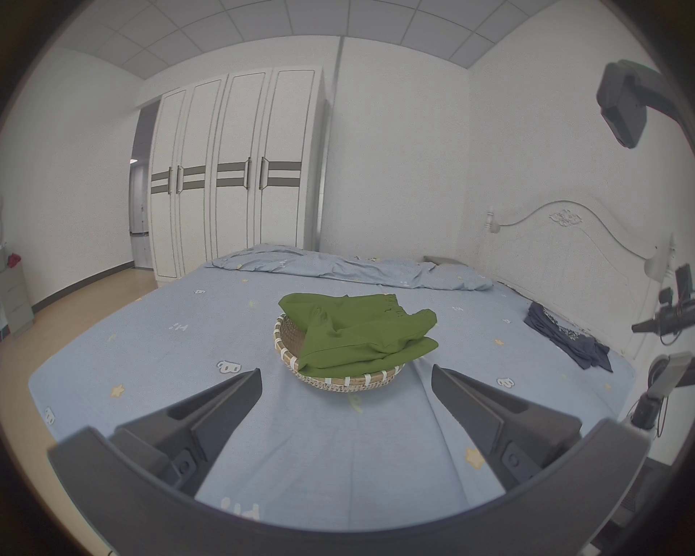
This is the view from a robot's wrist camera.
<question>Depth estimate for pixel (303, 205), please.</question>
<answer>About 1301 mm.</answer>
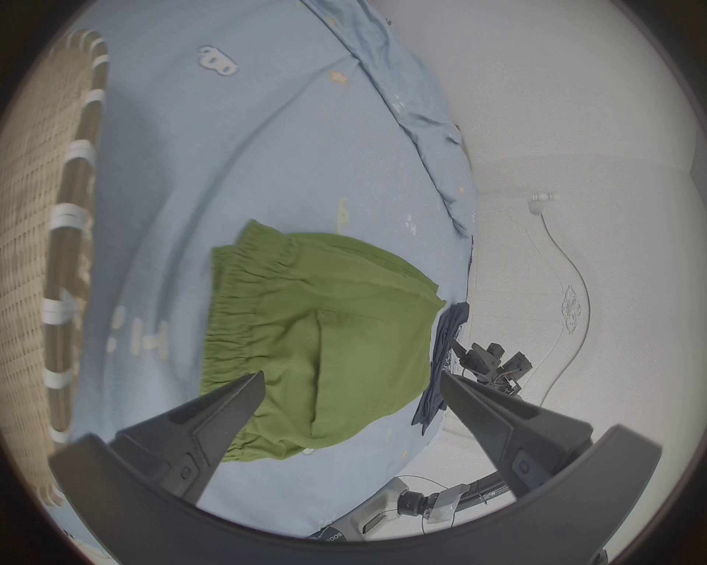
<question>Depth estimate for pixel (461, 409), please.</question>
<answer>About 69 mm.</answer>
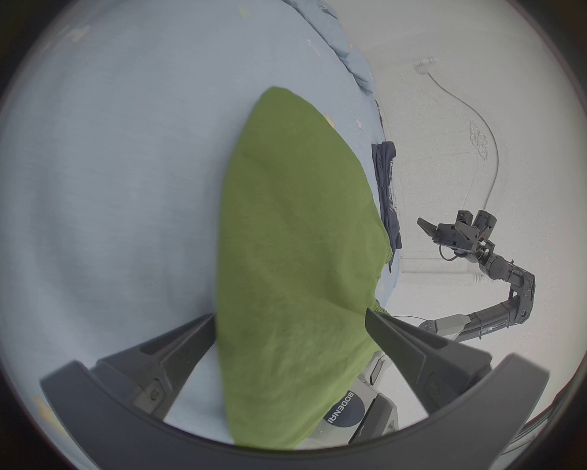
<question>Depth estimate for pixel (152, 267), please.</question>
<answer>About 61 mm.</answer>
